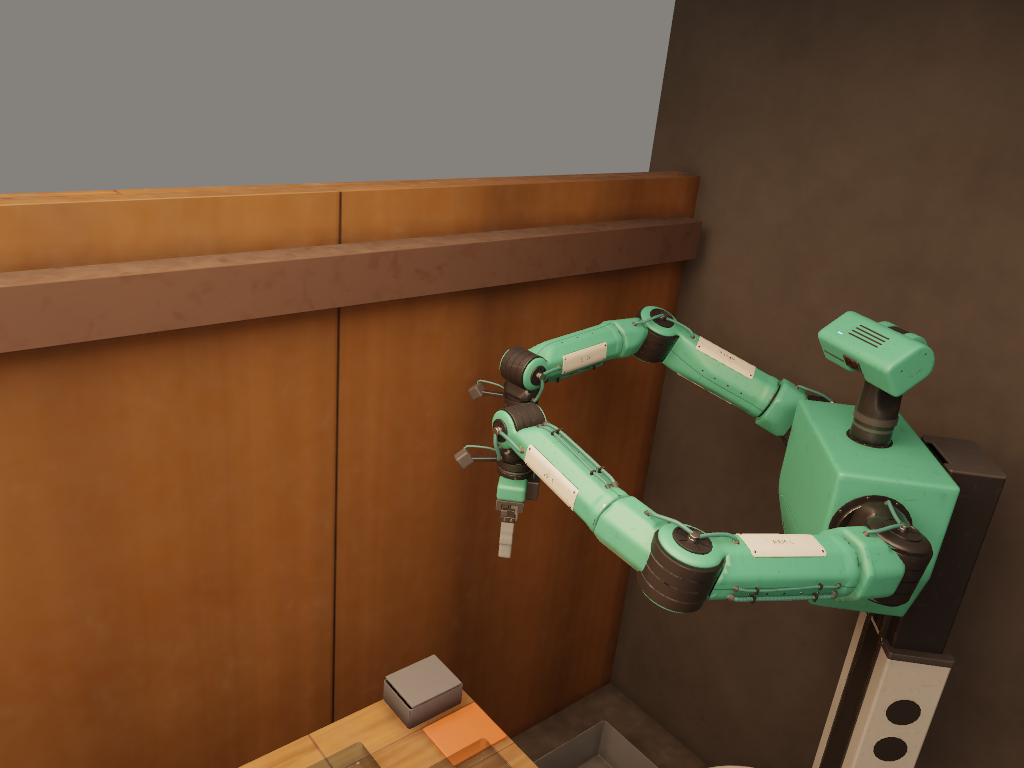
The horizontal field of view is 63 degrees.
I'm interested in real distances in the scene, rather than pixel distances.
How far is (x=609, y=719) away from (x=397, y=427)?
142.0cm

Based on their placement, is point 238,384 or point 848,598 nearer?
point 848,598

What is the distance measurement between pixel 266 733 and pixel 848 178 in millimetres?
1824

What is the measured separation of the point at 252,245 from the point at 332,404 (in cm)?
37.8

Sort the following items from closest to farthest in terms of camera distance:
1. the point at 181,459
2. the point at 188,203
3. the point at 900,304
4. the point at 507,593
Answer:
the point at 188,203
the point at 181,459
the point at 900,304
the point at 507,593

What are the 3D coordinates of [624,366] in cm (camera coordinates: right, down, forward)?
(30.5, -4.7, 226.1)

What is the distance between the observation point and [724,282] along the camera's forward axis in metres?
2.180

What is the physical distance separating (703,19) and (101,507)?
69.40 inches

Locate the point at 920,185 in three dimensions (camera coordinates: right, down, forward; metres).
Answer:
(0.859, -0.417, 1.753)

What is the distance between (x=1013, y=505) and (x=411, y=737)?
4.303ft

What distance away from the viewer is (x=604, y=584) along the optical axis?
259.0 centimetres

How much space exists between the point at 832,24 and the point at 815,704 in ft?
5.506

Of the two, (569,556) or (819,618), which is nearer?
(819,618)

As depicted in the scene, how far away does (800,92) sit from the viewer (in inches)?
75.70

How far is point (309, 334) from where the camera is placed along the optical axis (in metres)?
1.604

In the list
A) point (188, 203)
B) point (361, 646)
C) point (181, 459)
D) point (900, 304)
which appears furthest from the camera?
point (361, 646)

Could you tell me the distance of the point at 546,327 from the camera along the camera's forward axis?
201.3cm

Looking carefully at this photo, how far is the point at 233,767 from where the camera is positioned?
1880 mm

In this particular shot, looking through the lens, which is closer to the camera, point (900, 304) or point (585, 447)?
point (900, 304)

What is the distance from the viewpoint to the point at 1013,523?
172.9cm

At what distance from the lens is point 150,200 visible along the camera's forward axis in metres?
1.331

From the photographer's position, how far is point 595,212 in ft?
6.492

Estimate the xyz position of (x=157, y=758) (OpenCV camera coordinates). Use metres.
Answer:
(-0.739, 0.780, 1.736)
